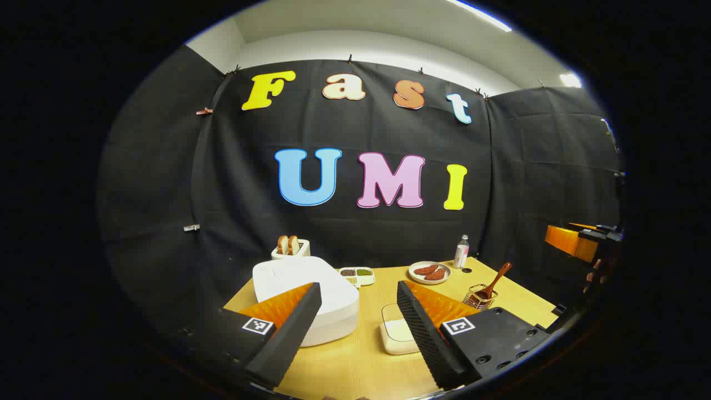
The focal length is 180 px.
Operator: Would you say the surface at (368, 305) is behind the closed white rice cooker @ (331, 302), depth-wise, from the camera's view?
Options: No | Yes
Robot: Yes
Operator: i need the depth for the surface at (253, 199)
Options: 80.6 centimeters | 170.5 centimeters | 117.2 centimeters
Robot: 80.6 centimeters
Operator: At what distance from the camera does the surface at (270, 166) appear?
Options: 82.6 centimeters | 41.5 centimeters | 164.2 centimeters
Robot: 82.6 centimeters
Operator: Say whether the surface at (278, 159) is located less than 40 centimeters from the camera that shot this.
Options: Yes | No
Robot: No
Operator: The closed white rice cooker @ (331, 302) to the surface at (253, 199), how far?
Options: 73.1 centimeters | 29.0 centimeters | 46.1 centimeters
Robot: 73.1 centimeters
